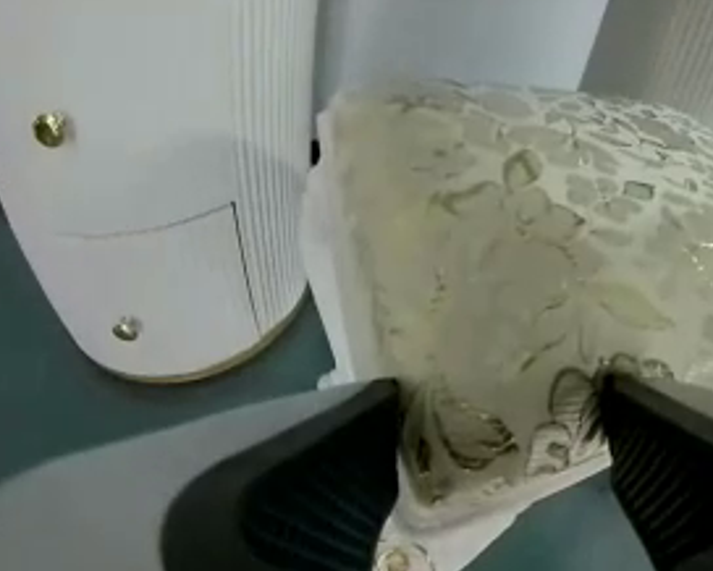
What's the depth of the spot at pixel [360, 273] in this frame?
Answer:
130 millimeters
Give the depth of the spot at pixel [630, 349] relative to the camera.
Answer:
101 millimeters
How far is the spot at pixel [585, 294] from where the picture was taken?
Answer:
107 millimeters
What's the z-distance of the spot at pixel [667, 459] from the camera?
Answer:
73 millimeters
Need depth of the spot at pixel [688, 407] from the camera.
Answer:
72 millimeters
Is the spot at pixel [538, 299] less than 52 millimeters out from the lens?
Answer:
no
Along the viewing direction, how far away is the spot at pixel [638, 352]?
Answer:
100 millimeters
